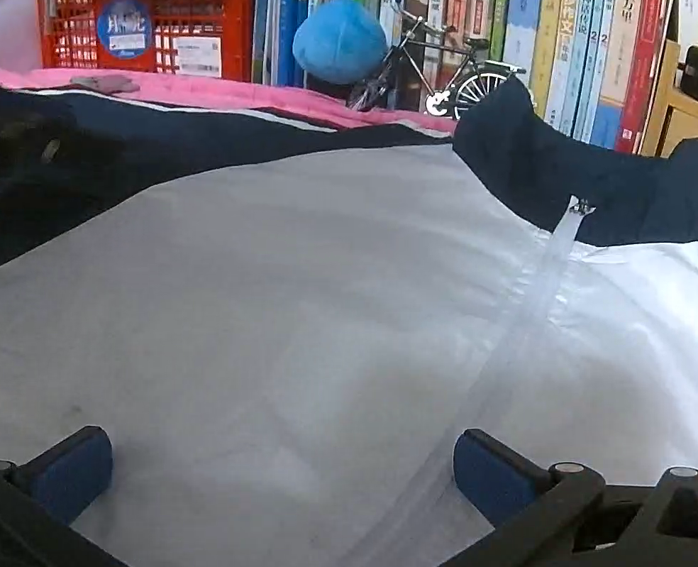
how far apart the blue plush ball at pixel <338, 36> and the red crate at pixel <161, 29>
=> 22.4 centimeters
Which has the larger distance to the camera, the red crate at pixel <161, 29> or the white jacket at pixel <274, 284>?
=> The red crate
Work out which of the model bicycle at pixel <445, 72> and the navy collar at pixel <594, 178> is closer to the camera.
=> The navy collar
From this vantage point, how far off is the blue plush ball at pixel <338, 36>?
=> 39.6 centimeters
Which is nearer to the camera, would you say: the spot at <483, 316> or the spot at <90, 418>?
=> The spot at <90, 418>
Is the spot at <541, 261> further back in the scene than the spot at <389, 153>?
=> No
